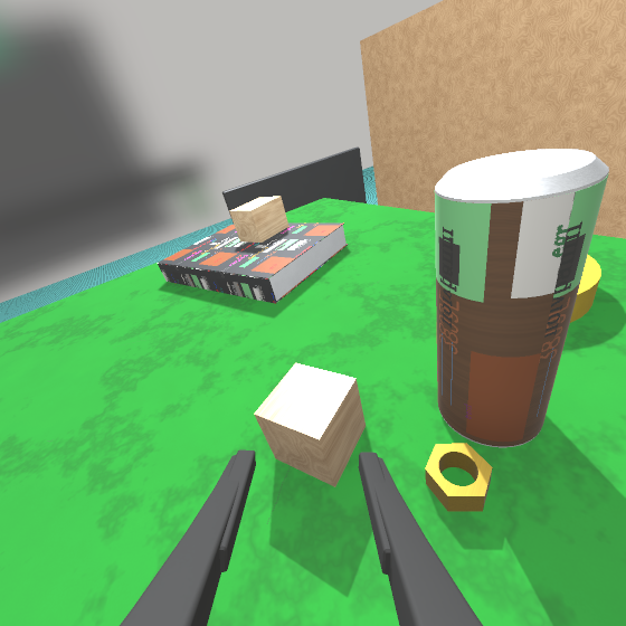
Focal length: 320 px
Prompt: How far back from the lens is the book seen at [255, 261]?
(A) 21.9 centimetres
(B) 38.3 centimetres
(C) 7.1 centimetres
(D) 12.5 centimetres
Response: (B) 38.3 centimetres

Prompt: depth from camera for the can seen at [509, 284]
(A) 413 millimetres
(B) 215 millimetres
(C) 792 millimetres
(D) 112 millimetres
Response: (D) 112 millimetres

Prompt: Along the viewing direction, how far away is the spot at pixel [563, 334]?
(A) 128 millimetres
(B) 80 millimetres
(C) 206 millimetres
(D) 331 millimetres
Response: (A) 128 millimetres

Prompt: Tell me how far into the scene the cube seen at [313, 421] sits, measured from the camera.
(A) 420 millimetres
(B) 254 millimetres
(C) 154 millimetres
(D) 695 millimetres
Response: (C) 154 millimetres

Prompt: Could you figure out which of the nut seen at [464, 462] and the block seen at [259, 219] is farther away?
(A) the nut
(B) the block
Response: (B) the block

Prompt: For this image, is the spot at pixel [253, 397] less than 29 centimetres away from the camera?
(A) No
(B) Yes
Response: (B) Yes

